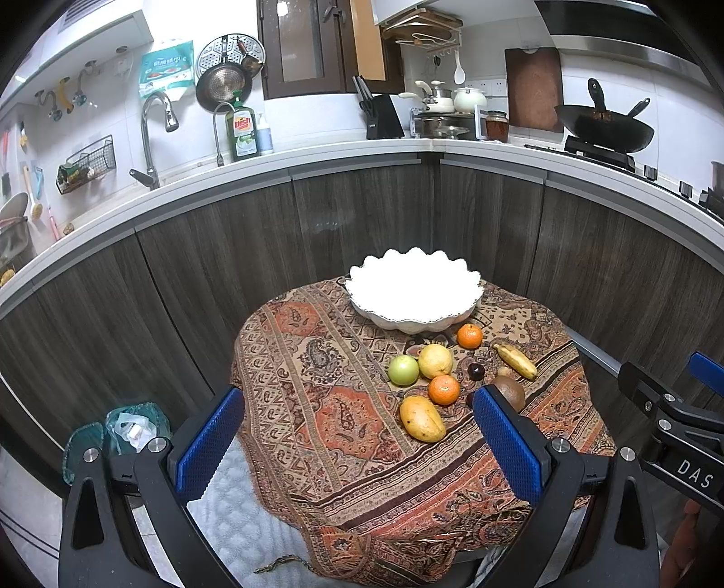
Prompt: Estimate, in the real 3D scene, the distance from the mango located at (422, 419) to the sink tap located at (147, 143). Round it. Spell it out.
Response: one hundred eighteen centimetres

Prompt: I need the actual distance from the green apple located at (403, 370) to the banana located at (516, 361), not the on-screen one. Round it. Spell it out.
Response: twenty centimetres

Prompt: Checking: how far is the mango located at (422, 419) from my camera right now? Round it. Spell it out.
Response: thirty-three centimetres

Prompt: At what distance from the camera does the patterned cloth located at (317, 385) appear? Round it. Spell it out.
Response: forty-three centimetres

Prompt: The green apple located at (403, 370) is how far from the camera? Round it. Spell it out.
Response: forty-one centimetres

Prompt: distance from camera to the banana located at (516, 361)? Round it. Spell it out.
Response: forty-one centimetres

Prompt: How far is the empty white scalloped bowl located at (413, 290) located from the point at (257, 117)? Round it. Spell it out.
Response: ninety-one centimetres

